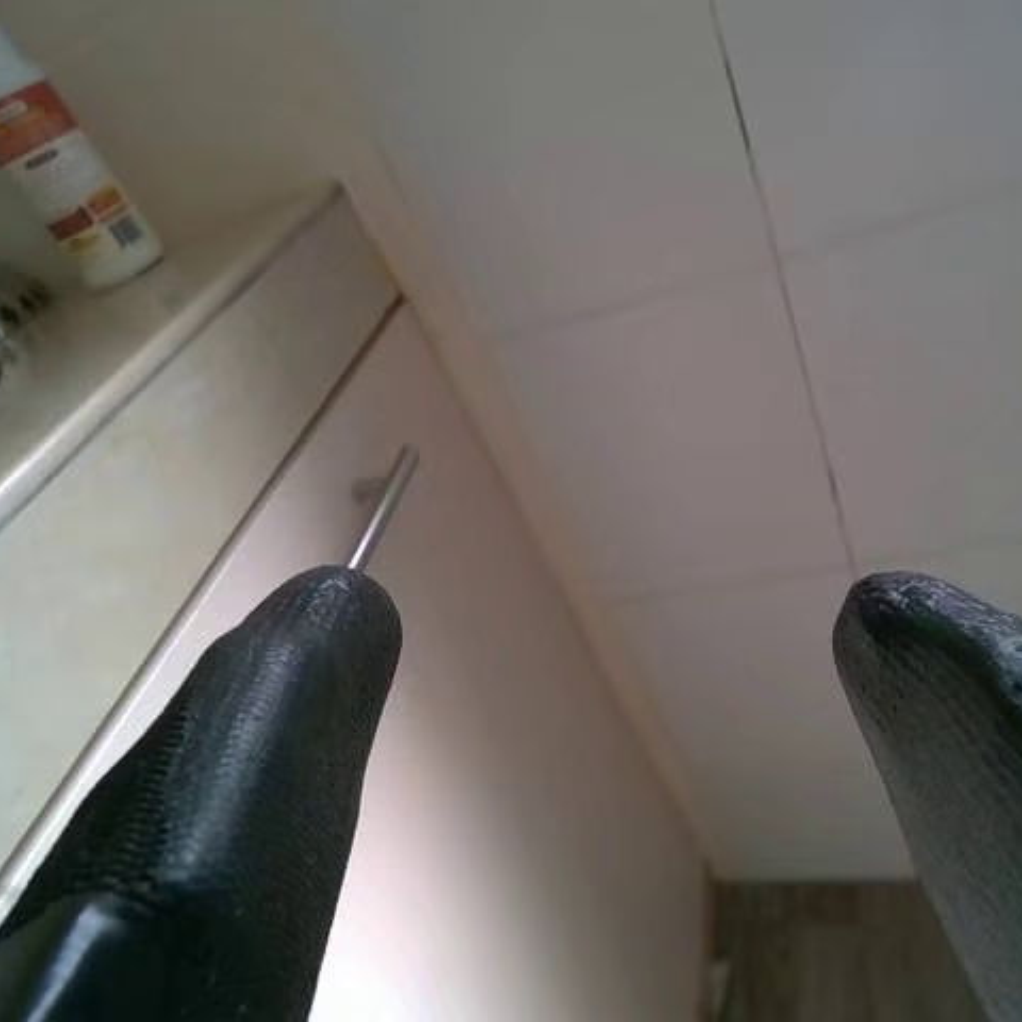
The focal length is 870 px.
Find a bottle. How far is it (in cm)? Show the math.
Location: (39, 152)
Opposite edges: (14, 178), (81, 129)
Apparent span = √((81 - 14)² + (178 - 129)²) = 83 px
Actual span ≈ 4.4 cm
Distance from the camera = focal length × actual span / apparent span = 870 × 4.4 / 83 = 46.1 cm
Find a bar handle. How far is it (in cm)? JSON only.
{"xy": [380, 505], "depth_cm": 44.1}
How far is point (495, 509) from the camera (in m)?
0.611
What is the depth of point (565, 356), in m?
0.555
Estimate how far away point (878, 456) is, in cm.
56.1
